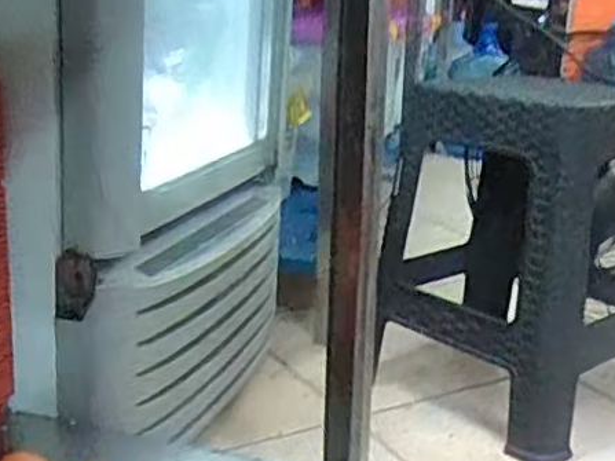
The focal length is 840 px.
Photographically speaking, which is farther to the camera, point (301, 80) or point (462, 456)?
point (301, 80)

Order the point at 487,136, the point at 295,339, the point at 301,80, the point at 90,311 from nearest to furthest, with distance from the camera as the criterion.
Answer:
the point at 90,311 < the point at 487,136 < the point at 295,339 < the point at 301,80

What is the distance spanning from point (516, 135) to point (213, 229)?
420 millimetres

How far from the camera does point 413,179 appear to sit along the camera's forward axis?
127.1 centimetres

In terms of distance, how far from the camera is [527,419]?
1146mm

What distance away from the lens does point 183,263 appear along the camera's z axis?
0.978m

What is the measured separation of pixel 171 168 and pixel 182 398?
0.436 m

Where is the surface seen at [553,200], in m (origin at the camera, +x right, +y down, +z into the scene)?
(0.318, -0.039, 1.095)

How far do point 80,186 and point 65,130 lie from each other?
0.133m

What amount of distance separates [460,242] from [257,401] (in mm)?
468

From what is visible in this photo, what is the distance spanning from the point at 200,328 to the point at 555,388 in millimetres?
499

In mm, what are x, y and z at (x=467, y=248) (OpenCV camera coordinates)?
(284, 32, 1507)

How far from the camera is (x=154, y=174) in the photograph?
4.367 feet

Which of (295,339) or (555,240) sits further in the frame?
(295,339)

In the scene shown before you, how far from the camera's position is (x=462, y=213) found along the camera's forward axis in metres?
1.436

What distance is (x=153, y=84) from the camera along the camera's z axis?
3.655ft

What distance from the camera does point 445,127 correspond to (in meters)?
1.237

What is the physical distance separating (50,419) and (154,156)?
480 millimetres

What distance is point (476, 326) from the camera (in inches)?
47.27

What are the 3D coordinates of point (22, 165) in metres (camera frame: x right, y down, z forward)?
(-0.353, -0.080, 1.033)

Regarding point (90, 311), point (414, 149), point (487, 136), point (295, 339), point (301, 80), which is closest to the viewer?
point (90, 311)

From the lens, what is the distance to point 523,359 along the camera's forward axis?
1.155 metres

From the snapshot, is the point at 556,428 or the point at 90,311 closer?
the point at 90,311
